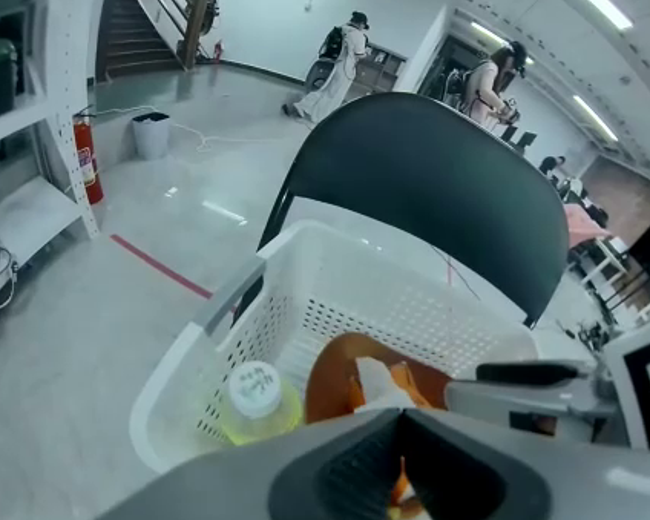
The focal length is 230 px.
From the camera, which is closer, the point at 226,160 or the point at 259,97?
the point at 226,160

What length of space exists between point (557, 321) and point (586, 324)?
2.511ft

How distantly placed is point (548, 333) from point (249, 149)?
2.79 metres

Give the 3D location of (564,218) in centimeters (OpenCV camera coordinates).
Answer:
(34.8, -8.0, 22.7)

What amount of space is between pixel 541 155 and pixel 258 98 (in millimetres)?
5766

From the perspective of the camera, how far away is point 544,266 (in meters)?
0.24

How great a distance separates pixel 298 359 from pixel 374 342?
0.408 ft

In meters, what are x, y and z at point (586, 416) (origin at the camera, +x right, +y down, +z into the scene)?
(0.115, 0.071, 0.045)

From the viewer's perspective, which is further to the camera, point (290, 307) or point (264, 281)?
point (290, 307)

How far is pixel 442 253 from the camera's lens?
1.50 m

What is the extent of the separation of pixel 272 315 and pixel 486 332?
279 millimetres

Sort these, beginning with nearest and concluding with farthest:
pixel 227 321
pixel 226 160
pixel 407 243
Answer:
1. pixel 227 321
2. pixel 407 243
3. pixel 226 160

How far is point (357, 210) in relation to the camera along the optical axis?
31.4 cm

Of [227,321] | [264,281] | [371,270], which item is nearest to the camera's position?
[264,281]

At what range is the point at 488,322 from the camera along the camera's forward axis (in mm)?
239

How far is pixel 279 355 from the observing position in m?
0.34

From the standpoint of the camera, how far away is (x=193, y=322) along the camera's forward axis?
15.6cm

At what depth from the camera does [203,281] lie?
3.011ft

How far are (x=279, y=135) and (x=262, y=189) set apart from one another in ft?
3.52

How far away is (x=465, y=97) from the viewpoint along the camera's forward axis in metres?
1.25

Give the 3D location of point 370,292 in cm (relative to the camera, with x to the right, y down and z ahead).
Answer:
(5.6, 4.1, 28.8)

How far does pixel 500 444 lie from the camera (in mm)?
45

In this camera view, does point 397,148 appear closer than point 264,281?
No
